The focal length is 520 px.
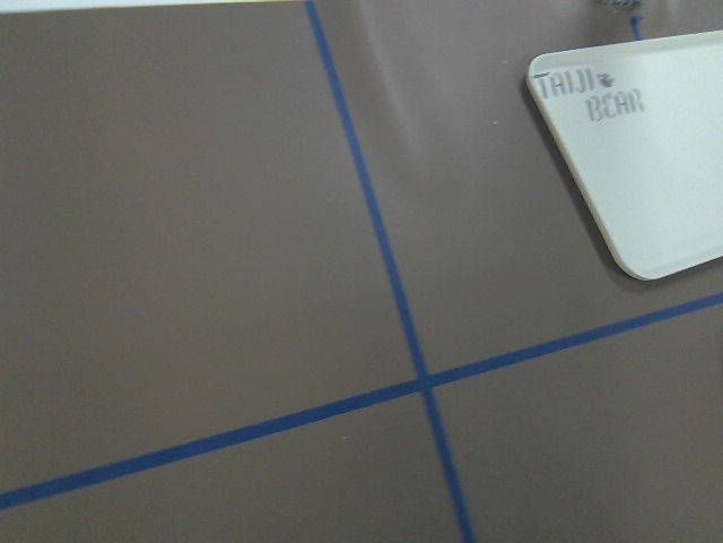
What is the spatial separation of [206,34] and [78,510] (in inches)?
13.44

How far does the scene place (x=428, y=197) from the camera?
43.9 cm

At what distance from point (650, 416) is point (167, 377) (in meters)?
0.401

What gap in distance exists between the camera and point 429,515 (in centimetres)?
36.1

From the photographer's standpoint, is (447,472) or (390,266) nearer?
(447,472)

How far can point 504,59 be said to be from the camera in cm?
52.2

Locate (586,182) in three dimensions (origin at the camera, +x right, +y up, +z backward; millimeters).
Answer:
(202, 81, -469)

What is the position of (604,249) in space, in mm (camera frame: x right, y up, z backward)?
(231, 23, -497)

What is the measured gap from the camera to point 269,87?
0.415 metres

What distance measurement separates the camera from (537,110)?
1.697 ft

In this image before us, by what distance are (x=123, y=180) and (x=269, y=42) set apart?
0.170m

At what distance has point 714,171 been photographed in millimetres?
528

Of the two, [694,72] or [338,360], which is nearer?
[338,360]

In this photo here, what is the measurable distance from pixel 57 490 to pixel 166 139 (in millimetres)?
232

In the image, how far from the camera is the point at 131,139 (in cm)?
36.2

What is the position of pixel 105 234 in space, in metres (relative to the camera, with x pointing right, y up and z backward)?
(-0.165, 0.025, -0.337)

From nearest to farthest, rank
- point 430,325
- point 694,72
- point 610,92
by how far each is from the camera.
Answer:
point 430,325 < point 610,92 < point 694,72

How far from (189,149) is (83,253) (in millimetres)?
103

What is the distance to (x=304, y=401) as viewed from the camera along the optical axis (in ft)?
1.151

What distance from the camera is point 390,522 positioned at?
35.0cm

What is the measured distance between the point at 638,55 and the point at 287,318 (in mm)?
457

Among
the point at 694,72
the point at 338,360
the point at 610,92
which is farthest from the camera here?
the point at 694,72

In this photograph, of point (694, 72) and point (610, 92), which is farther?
point (694, 72)
